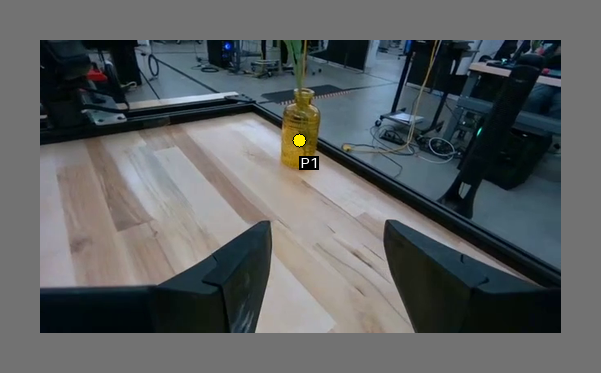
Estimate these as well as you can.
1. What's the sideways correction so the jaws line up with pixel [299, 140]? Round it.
2 centimetres to the left
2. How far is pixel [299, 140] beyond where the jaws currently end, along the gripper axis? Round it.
Approx. 35 centimetres
